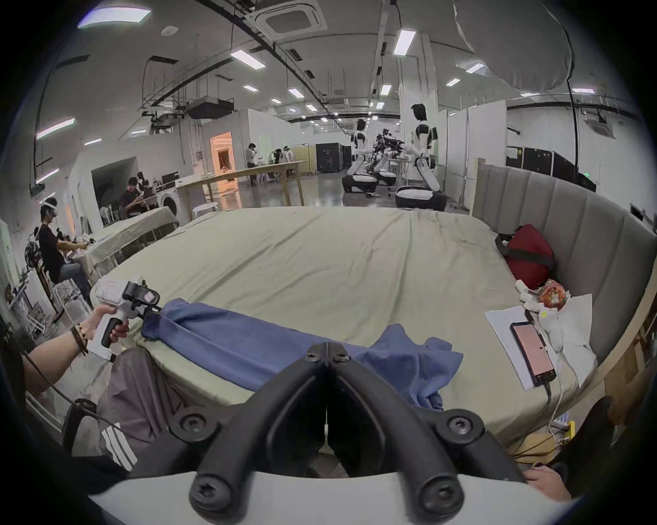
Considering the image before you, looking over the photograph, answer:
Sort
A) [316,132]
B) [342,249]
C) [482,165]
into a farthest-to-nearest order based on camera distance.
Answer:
[316,132]
[482,165]
[342,249]

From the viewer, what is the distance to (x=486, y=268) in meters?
0.495

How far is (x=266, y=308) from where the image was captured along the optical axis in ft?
1.370

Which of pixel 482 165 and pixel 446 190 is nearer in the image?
pixel 482 165

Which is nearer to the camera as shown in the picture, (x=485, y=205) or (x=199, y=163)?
(x=485, y=205)

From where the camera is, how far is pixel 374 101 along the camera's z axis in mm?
5608

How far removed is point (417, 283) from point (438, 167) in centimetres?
436.2

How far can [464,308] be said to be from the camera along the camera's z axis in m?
0.373

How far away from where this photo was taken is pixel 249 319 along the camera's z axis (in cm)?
35.8

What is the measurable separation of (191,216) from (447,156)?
4.735 metres

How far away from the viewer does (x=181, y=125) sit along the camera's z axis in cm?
477.1

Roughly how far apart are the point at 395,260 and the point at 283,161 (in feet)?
21.837

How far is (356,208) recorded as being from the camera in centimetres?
112.2

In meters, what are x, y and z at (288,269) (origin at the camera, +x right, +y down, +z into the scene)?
(-0.118, 0.019, 0.561)

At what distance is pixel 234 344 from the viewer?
0.309 metres

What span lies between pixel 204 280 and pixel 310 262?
34.1 centimetres

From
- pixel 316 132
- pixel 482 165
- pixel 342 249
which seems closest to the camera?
pixel 342 249

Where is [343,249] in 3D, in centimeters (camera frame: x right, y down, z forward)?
(4.9, -4.4, 65.0)

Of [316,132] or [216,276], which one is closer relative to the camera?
[216,276]

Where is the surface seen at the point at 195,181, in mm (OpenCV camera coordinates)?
(-1734, -1060, 2007)

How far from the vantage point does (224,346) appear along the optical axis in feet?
1.002

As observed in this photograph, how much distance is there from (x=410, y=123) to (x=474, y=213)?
17.000 feet

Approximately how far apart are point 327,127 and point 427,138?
6.045 meters
